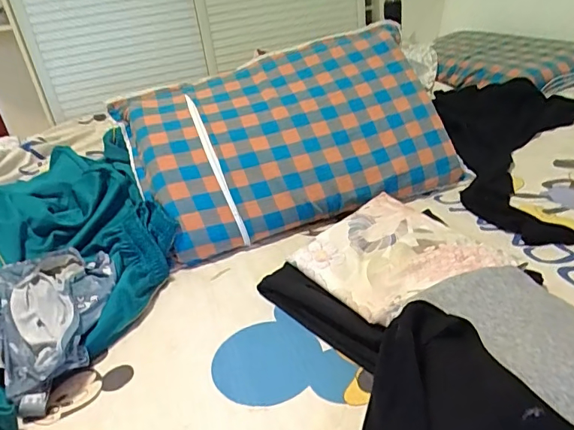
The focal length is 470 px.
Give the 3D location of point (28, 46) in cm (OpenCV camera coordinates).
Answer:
(-124.2, -81.0, 223.7)

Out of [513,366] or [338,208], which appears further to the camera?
[338,208]

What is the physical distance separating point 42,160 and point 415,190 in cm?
98.2

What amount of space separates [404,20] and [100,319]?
221.9cm

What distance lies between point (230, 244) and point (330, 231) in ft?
0.602

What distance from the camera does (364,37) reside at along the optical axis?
107.4 centimetres

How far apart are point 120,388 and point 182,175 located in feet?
1.226

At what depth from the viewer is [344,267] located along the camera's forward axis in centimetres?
68.1

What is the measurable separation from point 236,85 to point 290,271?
0.482 m

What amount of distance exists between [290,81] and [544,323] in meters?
0.731

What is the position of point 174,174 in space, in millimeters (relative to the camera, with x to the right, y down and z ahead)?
(-195, -71, 809)

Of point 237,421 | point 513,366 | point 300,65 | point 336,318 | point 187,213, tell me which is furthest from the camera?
point 300,65

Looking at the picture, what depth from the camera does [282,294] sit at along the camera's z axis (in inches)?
27.16

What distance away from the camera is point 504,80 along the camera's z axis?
1.337 m

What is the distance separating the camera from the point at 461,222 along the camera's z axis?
846mm

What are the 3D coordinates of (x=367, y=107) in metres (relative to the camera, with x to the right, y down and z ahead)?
(0.165, -0.222, 0.961)

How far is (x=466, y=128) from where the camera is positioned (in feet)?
3.655

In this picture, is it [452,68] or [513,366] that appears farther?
[452,68]

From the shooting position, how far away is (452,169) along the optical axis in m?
0.950

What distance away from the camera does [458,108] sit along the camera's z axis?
4.078 feet

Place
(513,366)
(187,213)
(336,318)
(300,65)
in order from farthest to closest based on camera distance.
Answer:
1. (300,65)
2. (187,213)
3. (336,318)
4. (513,366)

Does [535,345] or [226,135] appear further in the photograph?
[226,135]

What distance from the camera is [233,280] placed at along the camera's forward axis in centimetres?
74.4
